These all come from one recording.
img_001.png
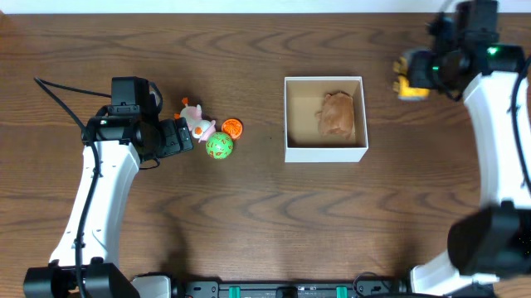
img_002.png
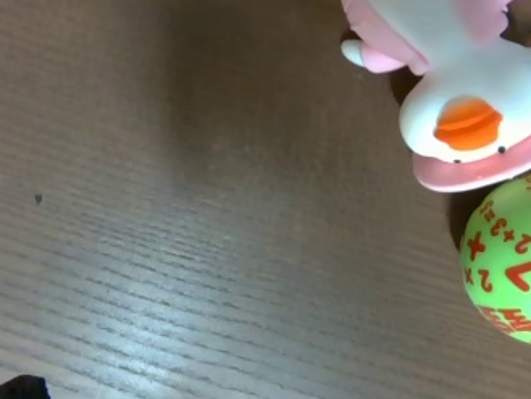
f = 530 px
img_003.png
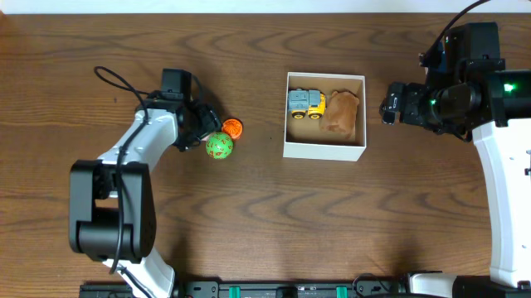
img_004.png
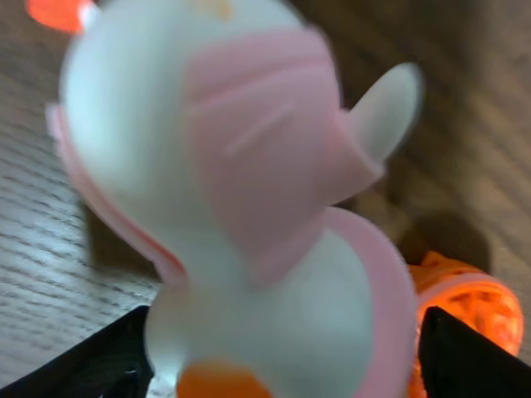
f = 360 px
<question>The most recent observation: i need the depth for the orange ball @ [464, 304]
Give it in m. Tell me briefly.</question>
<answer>0.111 metres or so.</answer>
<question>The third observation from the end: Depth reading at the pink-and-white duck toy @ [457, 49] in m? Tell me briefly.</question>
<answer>0.168 metres from the camera.</answer>
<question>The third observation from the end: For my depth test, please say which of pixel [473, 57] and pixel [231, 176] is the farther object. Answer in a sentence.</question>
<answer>I think pixel [231, 176].</answer>
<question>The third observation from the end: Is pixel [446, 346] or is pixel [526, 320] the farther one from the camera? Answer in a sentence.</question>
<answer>Pixel [446, 346] is more distant.</answer>
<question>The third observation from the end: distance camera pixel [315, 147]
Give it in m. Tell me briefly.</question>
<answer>About 0.213 metres.</answer>
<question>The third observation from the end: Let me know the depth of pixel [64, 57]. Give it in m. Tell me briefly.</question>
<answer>Approximately 0.205 metres.</answer>
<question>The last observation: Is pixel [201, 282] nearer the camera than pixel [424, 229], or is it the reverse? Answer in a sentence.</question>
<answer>Pixel [201, 282] is closer.</answer>
